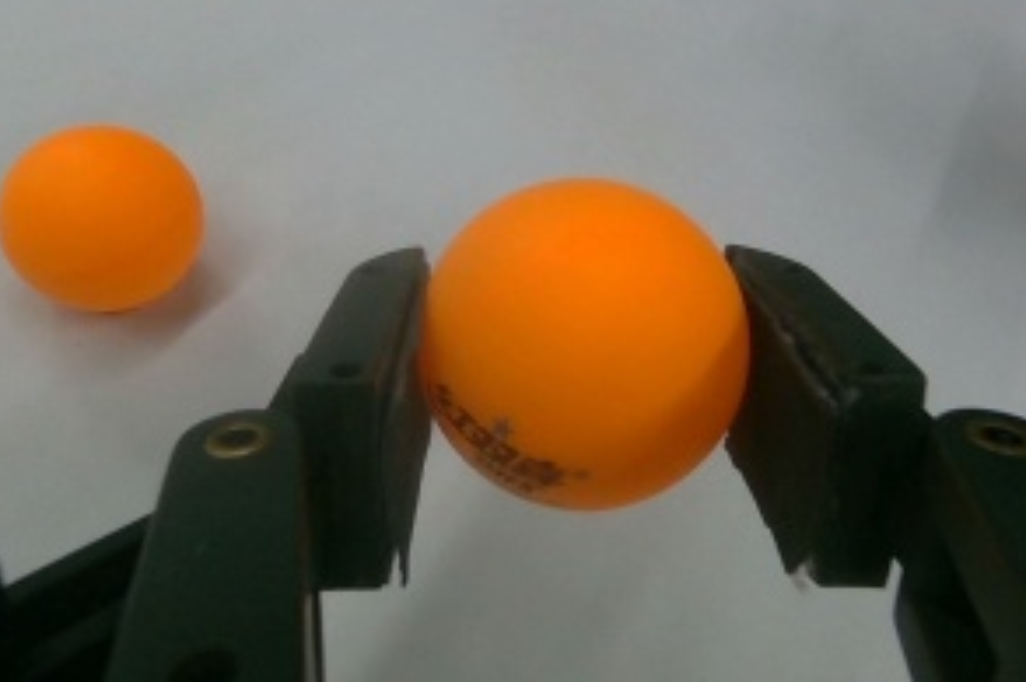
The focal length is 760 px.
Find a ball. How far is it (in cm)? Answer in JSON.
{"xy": [583, 344], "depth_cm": 6.7}
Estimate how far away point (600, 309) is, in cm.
6.7
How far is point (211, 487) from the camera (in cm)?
6.1
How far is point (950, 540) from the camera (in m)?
0.061
